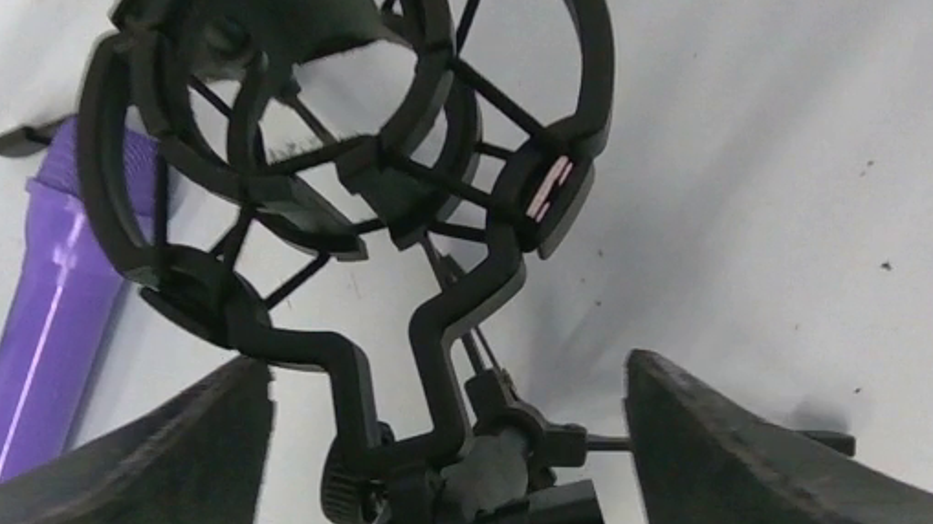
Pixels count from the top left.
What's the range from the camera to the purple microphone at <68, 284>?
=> approx. 29.4 centimetres
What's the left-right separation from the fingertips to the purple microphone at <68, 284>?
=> left: 14.2 centimetres
